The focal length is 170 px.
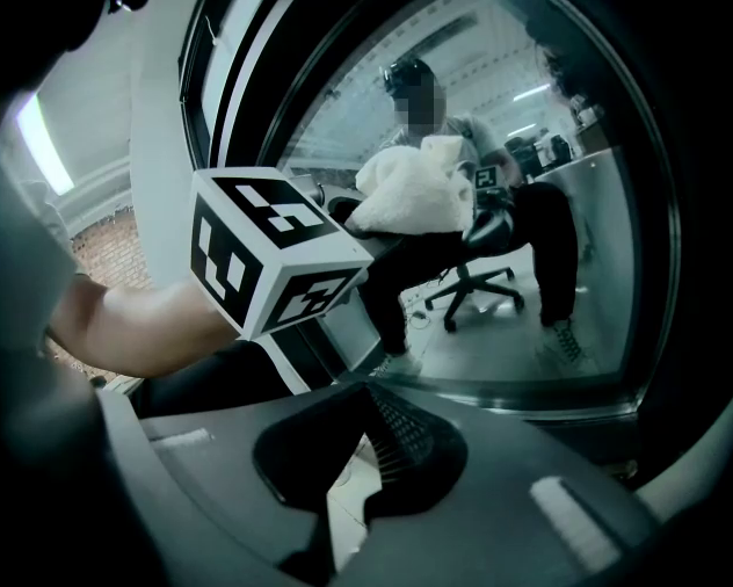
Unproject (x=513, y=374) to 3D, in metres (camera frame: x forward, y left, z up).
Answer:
(0.453, -0.492, -0.270)

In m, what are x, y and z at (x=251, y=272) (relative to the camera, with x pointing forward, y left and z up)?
(0.072, 0.053, 0.010)

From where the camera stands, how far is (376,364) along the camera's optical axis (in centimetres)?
80.7

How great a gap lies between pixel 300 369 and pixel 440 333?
0.68m

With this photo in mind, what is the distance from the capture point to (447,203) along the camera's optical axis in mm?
127

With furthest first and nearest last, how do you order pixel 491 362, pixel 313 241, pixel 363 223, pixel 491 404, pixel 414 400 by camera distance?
pixel 491 362
pixel 491 404
pixel 363 223
pixel 313 241
pixel 414 400

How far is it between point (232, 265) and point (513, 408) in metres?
0.48

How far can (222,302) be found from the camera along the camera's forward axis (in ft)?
0.30

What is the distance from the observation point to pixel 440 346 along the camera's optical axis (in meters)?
0.77

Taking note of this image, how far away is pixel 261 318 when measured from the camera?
0.292 feet

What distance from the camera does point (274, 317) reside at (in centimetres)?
9.6

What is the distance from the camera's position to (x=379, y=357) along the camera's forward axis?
827 mm

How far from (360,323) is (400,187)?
2.380ft

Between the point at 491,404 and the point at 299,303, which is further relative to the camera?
the point at 491,404

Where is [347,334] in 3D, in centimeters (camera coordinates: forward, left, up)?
(76.3, 8.5, -18.4)

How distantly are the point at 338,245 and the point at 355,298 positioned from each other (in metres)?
0.72

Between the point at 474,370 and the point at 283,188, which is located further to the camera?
the point at 474,370

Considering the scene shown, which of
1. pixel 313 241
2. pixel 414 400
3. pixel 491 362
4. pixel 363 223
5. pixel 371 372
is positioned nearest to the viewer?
pixel 414 400

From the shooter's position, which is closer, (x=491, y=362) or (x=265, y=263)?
(x=265, y=263)

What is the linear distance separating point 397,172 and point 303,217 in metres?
0.09

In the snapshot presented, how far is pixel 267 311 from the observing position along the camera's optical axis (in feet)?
0.28

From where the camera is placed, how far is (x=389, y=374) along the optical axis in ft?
2.42

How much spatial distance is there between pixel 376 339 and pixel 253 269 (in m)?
0.82
